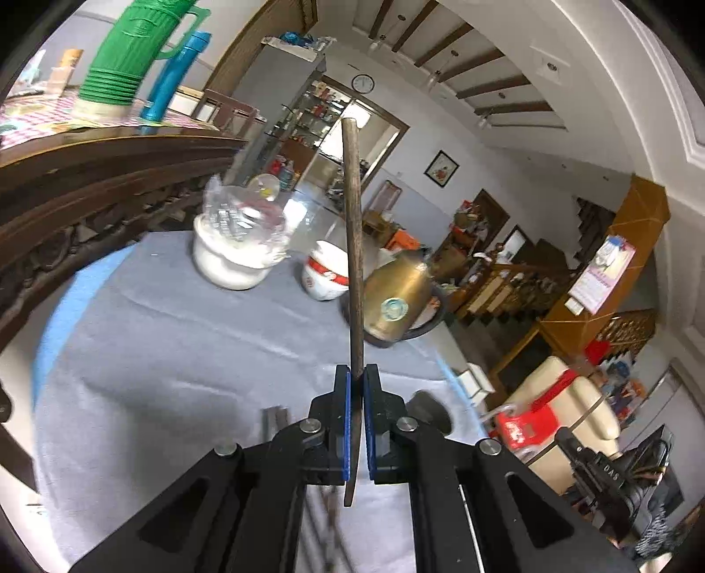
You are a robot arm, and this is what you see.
Q1. Where in the image do you see a plastic bag, and how far from the camera (in m)?
A1. (246, 214), 0.4m

Q2. how far the point at (473, 245) from the point at (372, 169)
Roughly is fine.
A2. Approximately 2.5m.

Q3. Where in the image do you see a gold kettle, and how far from the camera (in m)?
A3. (396, 303), 0.6m

